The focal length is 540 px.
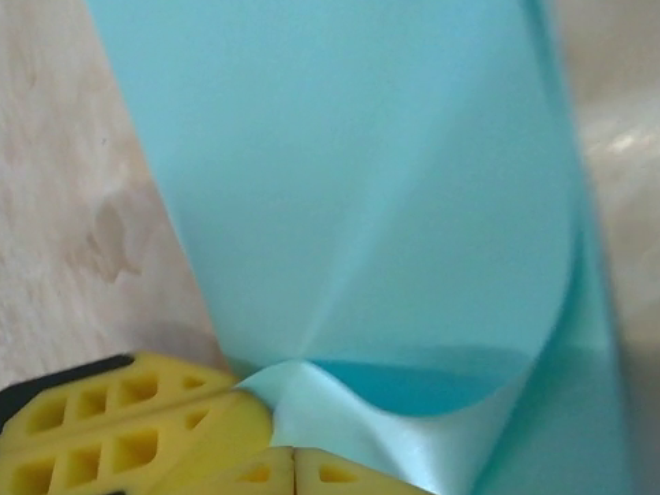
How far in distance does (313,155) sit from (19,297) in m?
0.301

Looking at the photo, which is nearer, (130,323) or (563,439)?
(563,439)

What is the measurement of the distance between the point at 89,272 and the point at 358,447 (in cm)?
15.0

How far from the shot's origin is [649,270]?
0.215 ft

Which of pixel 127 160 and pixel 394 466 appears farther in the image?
pixel 127 160

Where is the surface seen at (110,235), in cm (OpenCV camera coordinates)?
(-7.8, -0.4, 18.6)

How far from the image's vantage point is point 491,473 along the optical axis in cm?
8.9

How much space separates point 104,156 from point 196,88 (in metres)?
0.064

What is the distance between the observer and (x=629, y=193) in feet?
0.215

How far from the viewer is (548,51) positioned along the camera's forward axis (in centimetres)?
6.8

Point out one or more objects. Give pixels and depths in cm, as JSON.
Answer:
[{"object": "paper", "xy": [342, 144], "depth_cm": 9.6}]

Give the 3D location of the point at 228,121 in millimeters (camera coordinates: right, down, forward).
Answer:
(-22, -28, 118)

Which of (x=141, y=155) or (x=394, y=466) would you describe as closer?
(x=394, y=466)

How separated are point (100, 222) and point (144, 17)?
83 millimetres

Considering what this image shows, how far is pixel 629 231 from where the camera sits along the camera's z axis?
6.6 cm

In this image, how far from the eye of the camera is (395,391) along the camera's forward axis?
100mm

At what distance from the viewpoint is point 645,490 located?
72 mm

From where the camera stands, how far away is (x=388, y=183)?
0.296 ft
